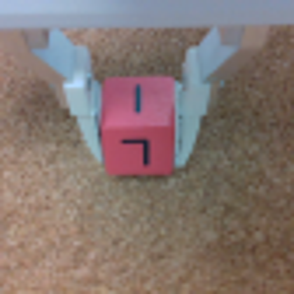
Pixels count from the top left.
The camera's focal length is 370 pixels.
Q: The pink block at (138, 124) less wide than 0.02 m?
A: no
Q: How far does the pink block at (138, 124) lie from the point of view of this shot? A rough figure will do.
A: 17 cm
